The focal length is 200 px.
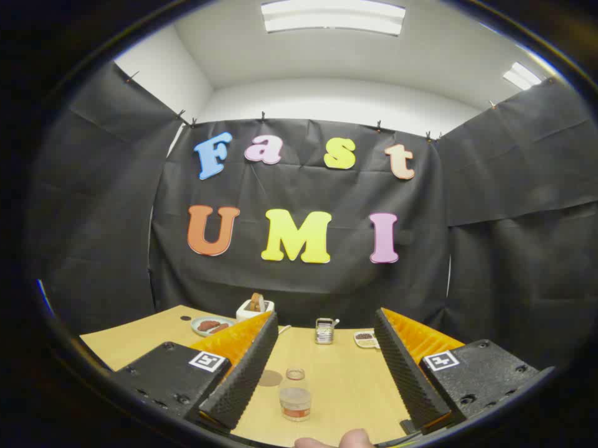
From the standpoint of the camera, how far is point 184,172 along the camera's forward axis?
1226 mm

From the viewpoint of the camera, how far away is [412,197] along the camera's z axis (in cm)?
103.3

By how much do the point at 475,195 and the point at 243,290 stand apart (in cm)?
137.7

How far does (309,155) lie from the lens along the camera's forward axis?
1.195 m

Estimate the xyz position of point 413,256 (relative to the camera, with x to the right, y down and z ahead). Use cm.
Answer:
(60.8, 19.9, 95.3)

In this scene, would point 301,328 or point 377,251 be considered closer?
point 301,328

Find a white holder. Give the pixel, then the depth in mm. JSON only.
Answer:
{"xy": [255, 308], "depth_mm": 728}

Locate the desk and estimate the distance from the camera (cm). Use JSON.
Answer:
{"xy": [352, 379], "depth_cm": 38.3}

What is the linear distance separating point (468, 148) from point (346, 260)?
43.39 inches

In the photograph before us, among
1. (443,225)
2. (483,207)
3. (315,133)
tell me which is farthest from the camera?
(315,133)

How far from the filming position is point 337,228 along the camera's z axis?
1038 mm

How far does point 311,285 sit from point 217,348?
0.916 meters

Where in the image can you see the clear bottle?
(294, 398)

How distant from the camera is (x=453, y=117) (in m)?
1.317

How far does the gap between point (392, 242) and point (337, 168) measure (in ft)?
1.892

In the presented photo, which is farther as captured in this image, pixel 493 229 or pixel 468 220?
pixel 468 220

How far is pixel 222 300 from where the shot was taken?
0.964m

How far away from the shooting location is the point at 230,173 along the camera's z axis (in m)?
1.193

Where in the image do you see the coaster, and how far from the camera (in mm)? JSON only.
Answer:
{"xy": [270, 378], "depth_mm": 390}

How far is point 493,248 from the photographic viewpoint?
2.099ft

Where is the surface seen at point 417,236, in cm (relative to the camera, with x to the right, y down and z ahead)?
(64.5, 7.7, 98.8)

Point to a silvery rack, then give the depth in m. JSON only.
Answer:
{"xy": [324, 331], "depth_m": 0.663}
